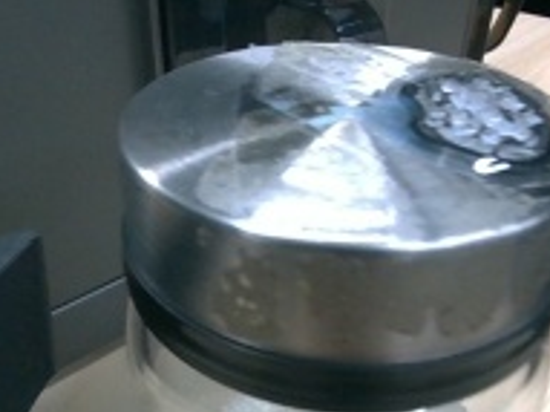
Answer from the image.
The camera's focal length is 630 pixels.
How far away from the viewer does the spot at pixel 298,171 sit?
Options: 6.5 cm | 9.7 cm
6.5 cm
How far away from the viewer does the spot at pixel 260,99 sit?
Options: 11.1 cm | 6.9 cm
6.9 cm
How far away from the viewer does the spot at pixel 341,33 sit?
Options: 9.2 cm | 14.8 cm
14.8 cm
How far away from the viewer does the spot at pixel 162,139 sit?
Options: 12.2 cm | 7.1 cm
7.1 cm
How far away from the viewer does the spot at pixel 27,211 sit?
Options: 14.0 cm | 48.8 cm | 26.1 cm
14.0 cm
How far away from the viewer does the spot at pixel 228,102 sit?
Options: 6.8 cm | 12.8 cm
6.8 cm
